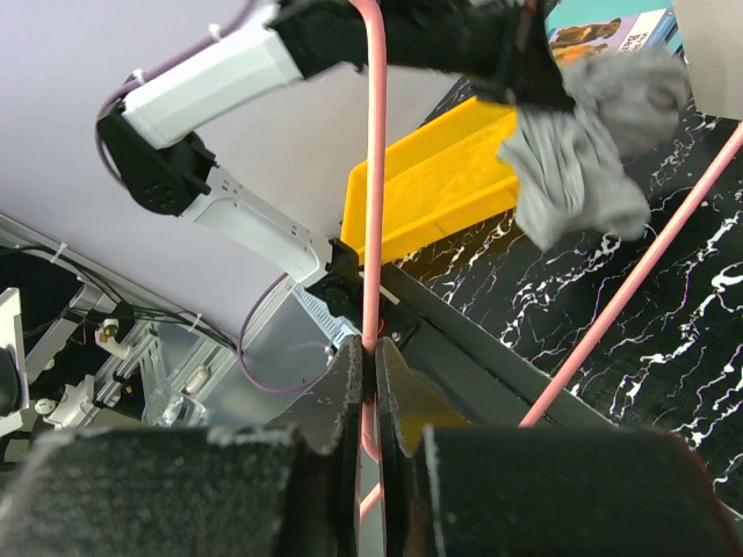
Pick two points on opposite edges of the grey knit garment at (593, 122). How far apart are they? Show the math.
Real span ≈ 19.8 cm
Opposite edges: (554, 242), (616, 54)
Apparent span = √((616 - 554)² + (242 - 54)²) = 198 px
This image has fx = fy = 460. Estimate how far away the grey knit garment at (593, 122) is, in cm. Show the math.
Depth = focal length × real span / apparent span = 460 × 19.8 / 198 = 46.0 cm
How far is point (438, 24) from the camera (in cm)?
38.0
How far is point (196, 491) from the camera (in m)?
0.031
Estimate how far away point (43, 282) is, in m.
0.750
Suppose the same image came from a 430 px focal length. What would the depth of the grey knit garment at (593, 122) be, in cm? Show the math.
Depth = focal length × real span / apparent span = 430 × 19.8 / 198 = 43.0 cm
